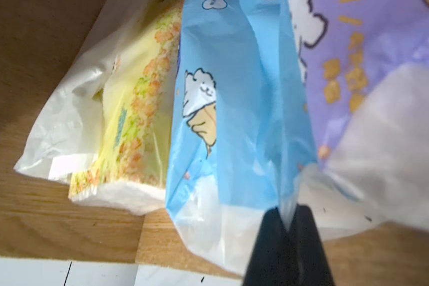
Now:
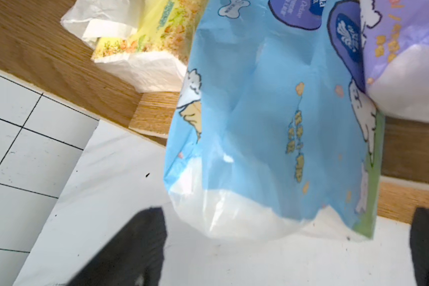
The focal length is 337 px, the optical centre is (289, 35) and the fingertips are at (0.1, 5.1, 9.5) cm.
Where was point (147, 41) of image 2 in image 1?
[106, 168]
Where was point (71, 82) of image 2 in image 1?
[50, 234]
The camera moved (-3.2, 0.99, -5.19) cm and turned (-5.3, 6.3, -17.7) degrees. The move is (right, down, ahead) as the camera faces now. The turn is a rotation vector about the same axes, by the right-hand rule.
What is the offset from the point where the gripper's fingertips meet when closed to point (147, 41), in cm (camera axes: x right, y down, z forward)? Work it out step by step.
In image 1: (106, 168)
Lens distortion: small
Without the rotation = (106, 168) rotated by (5.3, -6.3, 17.7) degrees = (31, 72)
Disparity in x = 31 - 147 = -116 px
Pixels from centre = 31 - 289 = -258 px
Depth = (focal length * move right - pixels from centre * move ahead) / disparity = (337 * (-3.2) - (-258) * (-5.19)) / (-116) = (-1078.4 - 1339.02) / (-116) = -2417.42 / (-116) = 20.8 cm
Right of the camera = (x - centre x) * depth / focal length = (147 - 289) * 20.8 / 337 = -8.8 cm
Down from the camera = (y - centre y) * depth / focal length = (41 - 35) * 20.8 / 337 = 0.4 cm
From the fingertips = (right, down, depth) - fingertips = (-8.8, 0.4, 20.8) - (0.1, 5.1, 9.5) = (-8.9, -4.7, 11.3) cm
If I closed now, would that point be between the fingertips? no
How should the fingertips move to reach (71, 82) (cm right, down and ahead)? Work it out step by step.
In image 1: (50, 234)
Lens distortion: small
Without the rotation = (50, 234) rotated by (5.3, -6.3, 17.7) degrees = (-48, 121)
Disparity in x = -48 - 71 = -119 px
Pixels from centre = -48 - 289 = -337 px
Depth = (focal length * move right - pixels from centre * move ahead) / disparity = (337 * (-3.2) - (-337) * (-5.19)) / (-119) = (-1078.4 - 1749.03) / (-119) = -2827.43 / (-119) = 23.8 cm
Right of the camera: about -15.4 cm
Down from the camera: about 3.1 cm
From the fingertips = (right, down, depth) - fingertips = (-15.4, 3.1, 23.8) - (0.1, 5.1, 9.5) = (-15.5, -2.0, 14.3) cm
If I closed now, would that point be between the fingertips? no
